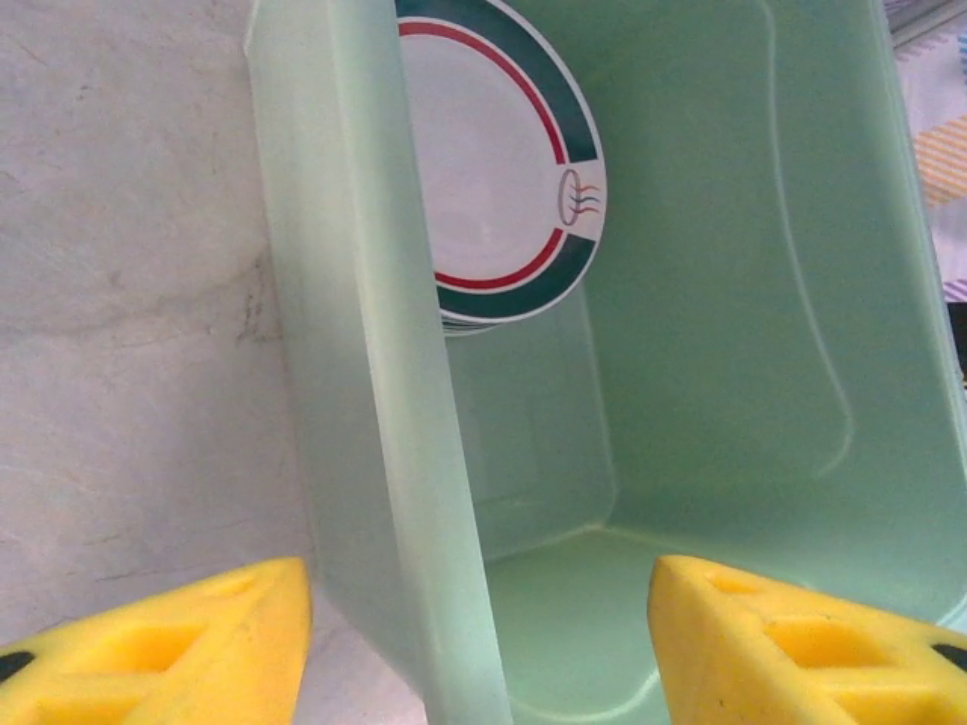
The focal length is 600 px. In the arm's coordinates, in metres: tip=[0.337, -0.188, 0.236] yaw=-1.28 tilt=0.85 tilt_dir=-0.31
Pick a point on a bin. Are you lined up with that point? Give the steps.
Bin: at (741, 399)
Where the gripper would land if lowered vertically: (399, 569)
Offset right in the picture ≈ 0.237 m
Offset up in the picture ≈ 0.063 m
Picture right, in the arm's axes = (cos(yaw), sin(yaw)) = (cos(-1.28), sin(-1.28)) = (0.287, -0.958)
Picture up, in the arm's axes = (-sin(yaw), cos(yaw)) = (0.958, 0.287)
Move = offset right × picture right + offset up × picture up = 0.237 × (0.287, -0.958) + 0.063 × (0.958, 0.287) = (0.128, -0.209) m
Target = tip + move = (0.337, -0.188) + (0.128, -0.209) = (0.465, -0.397) m
Length of the move = √(0.128² + (-0.209)²) = 0.245 m
Lined up (within 0.02 m)? 0.245 ≥ 0.02, so no
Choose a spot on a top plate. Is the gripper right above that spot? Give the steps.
Top plate: at (508, 144)
Where the gripper would land if lowered vertically: (399, 569)
Offset right in the picture ≈ 0.129 m
Offset up in the picture ≈ 0.210 m
Picture right, in the arm's axes = (cos(yaw), sin(yaw)) = (cos(-1.28), sin(-1.28)) = (0.287, -0.958)
Picture up, in the arm's axes = (-sin(yaw), cos(yaw)) = (0.958, 0.287)
Move = offset right × picture right + offset up × picture up = 0.129 × (0.287, -0.958) + 0.210 × (0.958, 0.287) = (0.238, -0.063) m
Target = tip + move = (0.337, -0.188) + (0.238, -0.063) = (0.575, -0.251) m
Length of the move = √(0.238² + (-0.063)²) = 0.246 m
Lined up (within 0.02 m)? 0.246 ≥ 0.02, so no
